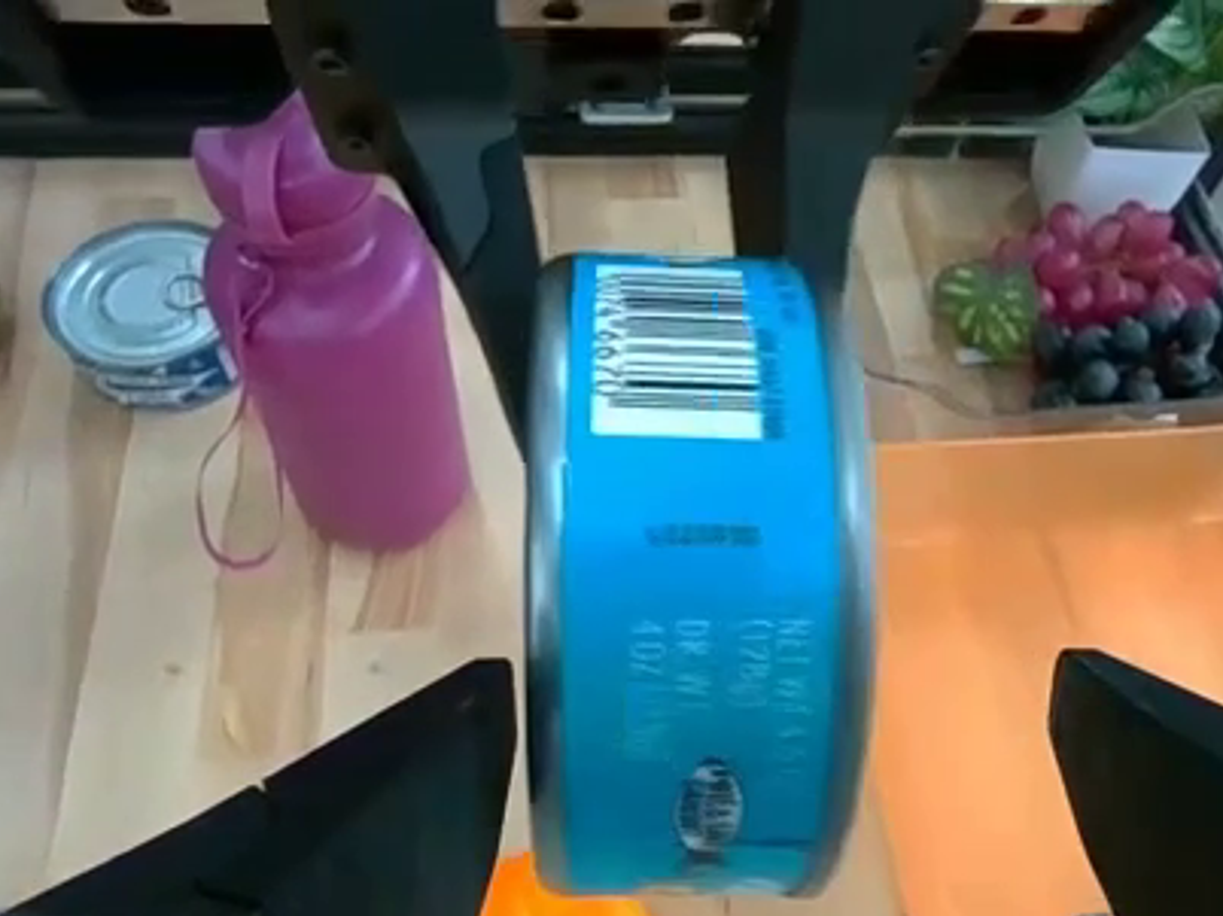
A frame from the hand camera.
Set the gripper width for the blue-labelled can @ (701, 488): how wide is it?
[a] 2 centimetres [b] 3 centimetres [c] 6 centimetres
[b] 3 centimetres
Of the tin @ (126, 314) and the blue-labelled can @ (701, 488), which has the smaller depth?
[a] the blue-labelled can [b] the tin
[a] the blue-labelled can
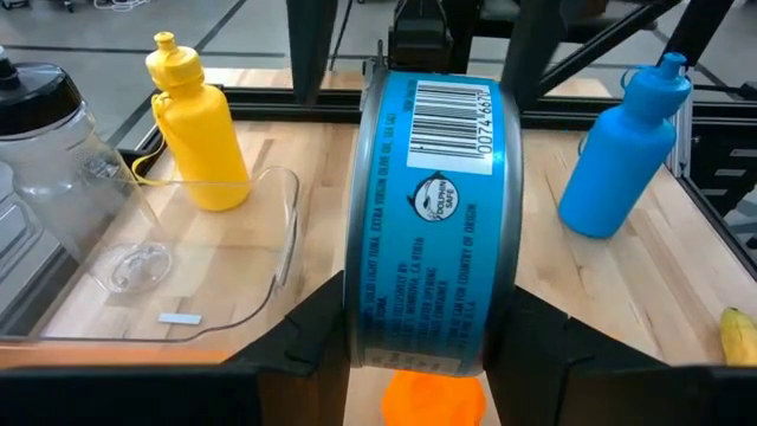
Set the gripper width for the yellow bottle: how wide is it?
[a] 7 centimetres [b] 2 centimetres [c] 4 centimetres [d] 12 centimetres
[a] 7 centimetres
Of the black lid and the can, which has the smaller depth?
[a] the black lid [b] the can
[b] the can
